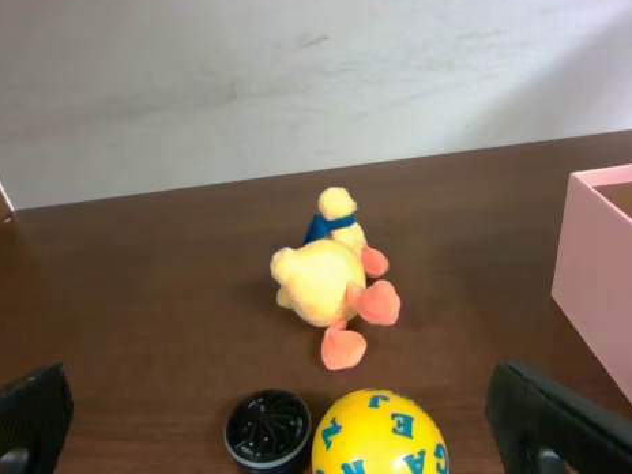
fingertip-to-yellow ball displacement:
right by 4.5 cm; down by 10.7 cm; forward by 7.4 cm
